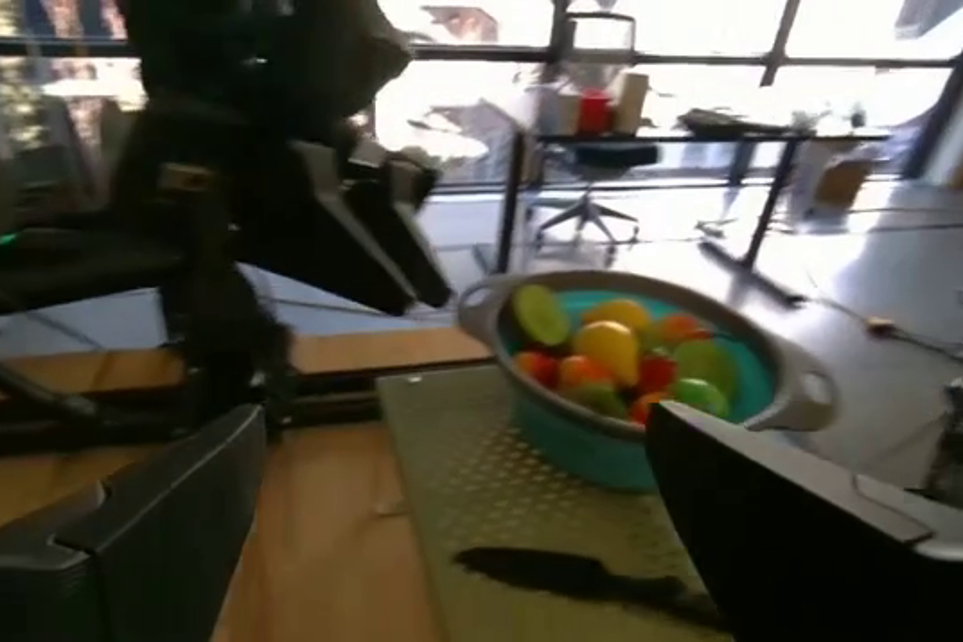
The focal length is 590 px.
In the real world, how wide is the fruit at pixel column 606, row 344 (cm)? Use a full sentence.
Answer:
The real-world width of the fruit at pixel column 606, row 344 is close to 4.3 cm.
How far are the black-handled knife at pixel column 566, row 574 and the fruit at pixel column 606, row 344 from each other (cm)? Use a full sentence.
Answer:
The direct distance between the black-handled knife at pixel column 566, row 574 and the fruit at pixel column 606, row 344 works out to 14.7 cm.
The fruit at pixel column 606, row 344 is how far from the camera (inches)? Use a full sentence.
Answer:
The z-distance from the camera to the fruit at pixel column 606, row 344 is 15.2 in.
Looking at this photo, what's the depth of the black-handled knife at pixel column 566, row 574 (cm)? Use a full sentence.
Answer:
From where the picture was taken, the black-handled knife at pixel column 566, row 574 is about 32.0 cm away.
